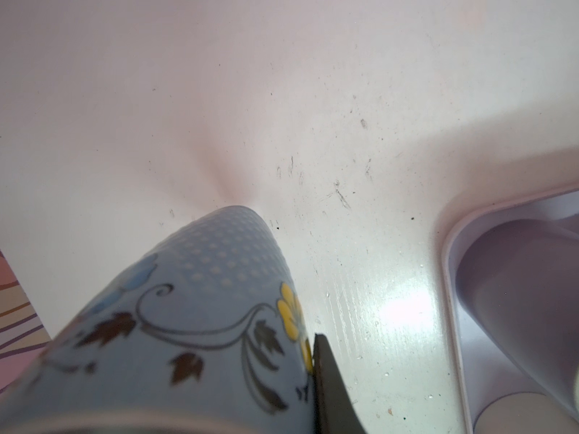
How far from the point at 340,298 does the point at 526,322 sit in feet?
0.382

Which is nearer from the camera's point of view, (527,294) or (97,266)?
(527,294)

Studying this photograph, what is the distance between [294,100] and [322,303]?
0.502ft

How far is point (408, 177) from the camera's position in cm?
17.2

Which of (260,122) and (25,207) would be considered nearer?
(260,122)

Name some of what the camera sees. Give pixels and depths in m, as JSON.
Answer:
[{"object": "lilac mug", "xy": [540, 301], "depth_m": 0.117}]

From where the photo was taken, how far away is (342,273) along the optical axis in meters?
0.198

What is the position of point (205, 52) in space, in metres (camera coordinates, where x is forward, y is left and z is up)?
(0.172, 0.058, 0.108)

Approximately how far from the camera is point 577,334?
0.326ft

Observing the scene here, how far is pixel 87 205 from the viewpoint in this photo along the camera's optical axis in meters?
0.214

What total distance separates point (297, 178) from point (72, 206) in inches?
7.60

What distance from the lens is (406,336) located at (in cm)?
20.4

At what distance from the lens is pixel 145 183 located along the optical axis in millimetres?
202

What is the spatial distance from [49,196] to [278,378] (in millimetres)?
260

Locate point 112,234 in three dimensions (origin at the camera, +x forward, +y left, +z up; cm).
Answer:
(21.8, 15.1, -1.4)

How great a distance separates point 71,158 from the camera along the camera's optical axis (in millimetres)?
205

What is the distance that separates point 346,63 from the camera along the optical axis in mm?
160

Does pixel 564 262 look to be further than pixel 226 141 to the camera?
No
